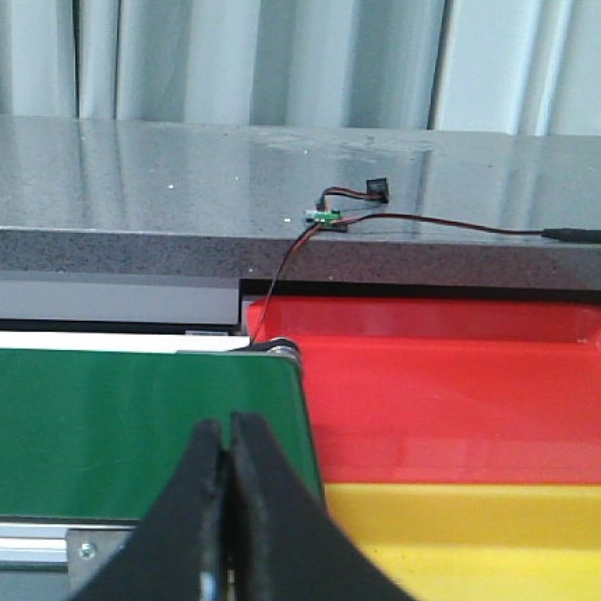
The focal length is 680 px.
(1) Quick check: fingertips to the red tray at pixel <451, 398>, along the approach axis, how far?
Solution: 36 centimetres more.
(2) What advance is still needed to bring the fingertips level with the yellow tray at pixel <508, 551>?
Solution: 20 centimetres more.
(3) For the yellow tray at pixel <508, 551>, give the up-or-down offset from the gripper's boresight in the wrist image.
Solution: Estimate: 19 centimetres down.
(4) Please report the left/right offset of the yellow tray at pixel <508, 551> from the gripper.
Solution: Looks like 15 centimetres to the right.
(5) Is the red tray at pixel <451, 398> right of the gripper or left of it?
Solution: Looks like right.
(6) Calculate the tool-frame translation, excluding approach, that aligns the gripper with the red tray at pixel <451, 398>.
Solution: Go 16 centimetres to the right and 19 centimetres down.
